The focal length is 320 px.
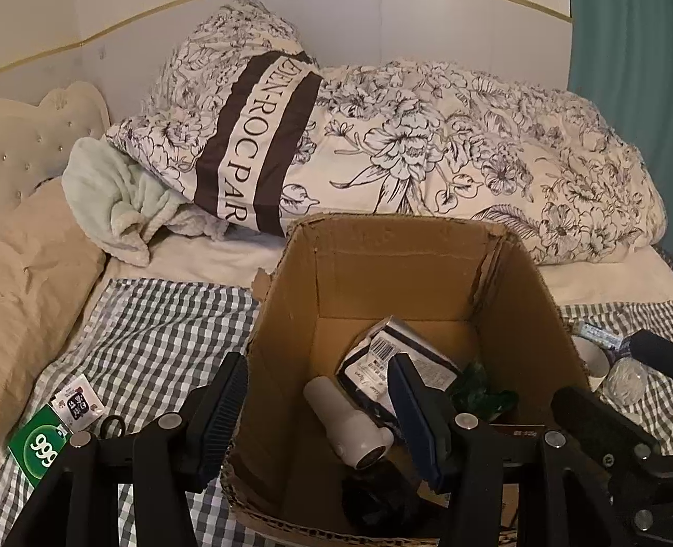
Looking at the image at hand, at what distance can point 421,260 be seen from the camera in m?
0.327

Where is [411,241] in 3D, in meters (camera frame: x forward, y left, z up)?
(0.314, -0.075, 0.032)

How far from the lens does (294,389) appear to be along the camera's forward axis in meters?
0.279

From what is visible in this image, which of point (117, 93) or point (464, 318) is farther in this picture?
point (117, 93)

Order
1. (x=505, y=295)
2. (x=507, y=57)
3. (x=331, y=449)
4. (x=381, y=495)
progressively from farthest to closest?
(x=507, y=57)
(x=505, y=295)
(x=331, y=449)
(x=381, y=495)

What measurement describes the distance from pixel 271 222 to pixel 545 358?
14.39 inches

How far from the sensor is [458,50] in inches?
33.34

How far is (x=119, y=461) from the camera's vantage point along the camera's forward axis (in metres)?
0.056

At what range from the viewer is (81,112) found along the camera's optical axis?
0.923 metres

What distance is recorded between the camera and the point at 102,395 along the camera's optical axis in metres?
0.293

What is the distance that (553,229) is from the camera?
1.410 ft

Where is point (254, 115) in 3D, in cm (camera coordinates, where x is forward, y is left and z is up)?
(39.2, 11.0, 21.9)

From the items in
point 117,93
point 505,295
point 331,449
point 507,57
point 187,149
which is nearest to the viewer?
point 331,449

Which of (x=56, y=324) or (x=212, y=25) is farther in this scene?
(x=212, y=25)

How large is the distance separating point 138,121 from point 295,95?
0.943 feet

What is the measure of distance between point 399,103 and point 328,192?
0.724ft

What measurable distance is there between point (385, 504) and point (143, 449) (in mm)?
216

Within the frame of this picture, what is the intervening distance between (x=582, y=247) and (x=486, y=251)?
0.306 m

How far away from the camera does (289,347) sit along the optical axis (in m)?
0.269

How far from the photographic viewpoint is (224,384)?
0.089m

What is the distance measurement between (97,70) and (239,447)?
5.527 feet

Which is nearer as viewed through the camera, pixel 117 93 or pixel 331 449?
pixel 331 449

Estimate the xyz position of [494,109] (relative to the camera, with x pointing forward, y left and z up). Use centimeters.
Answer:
(55.0, -33.5, 34.1)
